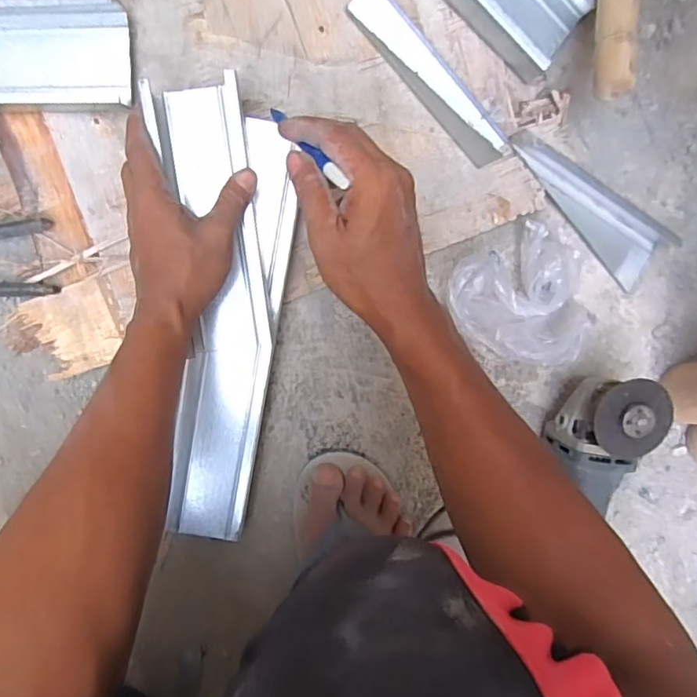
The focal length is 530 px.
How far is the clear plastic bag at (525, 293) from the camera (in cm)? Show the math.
Opposite edges: (522, 218), (522, 362)
Real size ≈ 13.2 cm
Apparent size = 362 - 218 = 144 px
Depth = focal length * real size / apparent size = 530 * 13.2 / 144 = 48.6 cm
